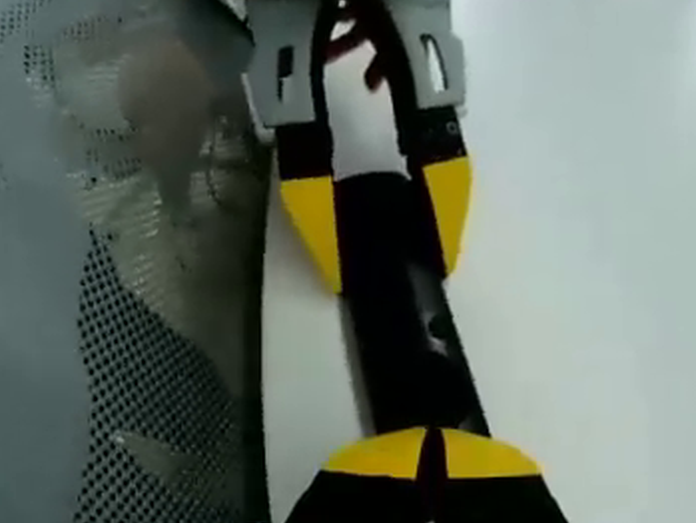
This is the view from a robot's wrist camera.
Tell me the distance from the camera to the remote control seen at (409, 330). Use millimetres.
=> 148 mm
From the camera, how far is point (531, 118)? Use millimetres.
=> 241 mm
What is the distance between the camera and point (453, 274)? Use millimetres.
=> 181 mm
